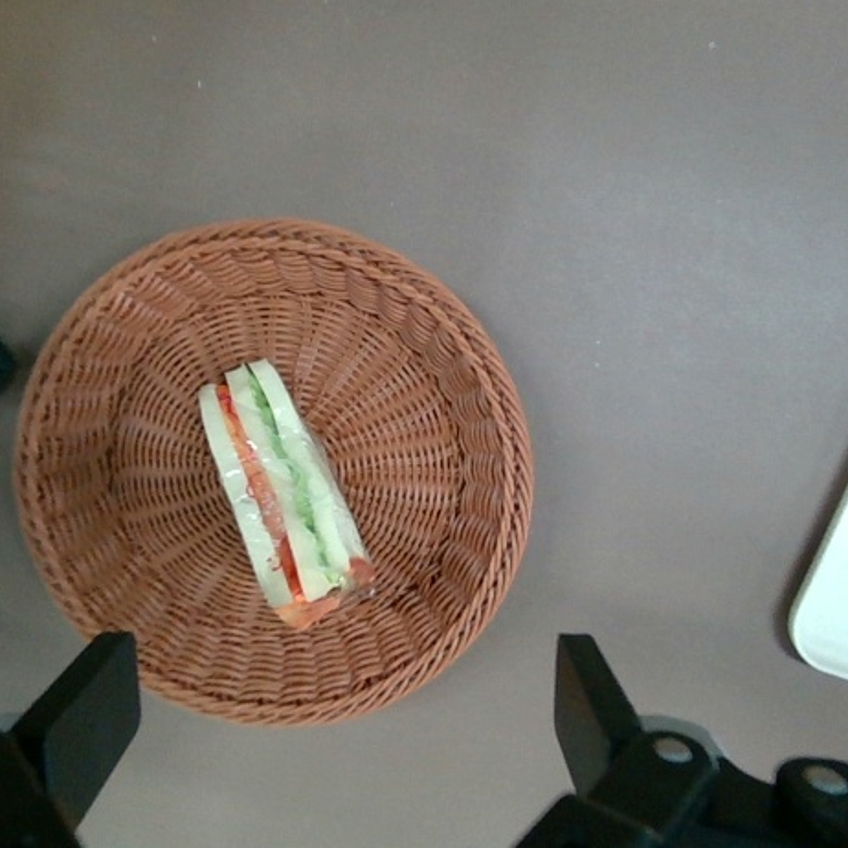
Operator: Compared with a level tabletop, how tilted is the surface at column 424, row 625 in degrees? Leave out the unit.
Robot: 61
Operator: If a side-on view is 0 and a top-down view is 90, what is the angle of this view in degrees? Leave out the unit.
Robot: 80
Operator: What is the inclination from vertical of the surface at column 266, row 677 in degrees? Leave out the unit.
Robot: 32
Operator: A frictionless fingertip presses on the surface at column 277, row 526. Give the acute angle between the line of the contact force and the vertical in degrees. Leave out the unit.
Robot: 42
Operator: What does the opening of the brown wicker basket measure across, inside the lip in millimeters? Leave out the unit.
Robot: 274
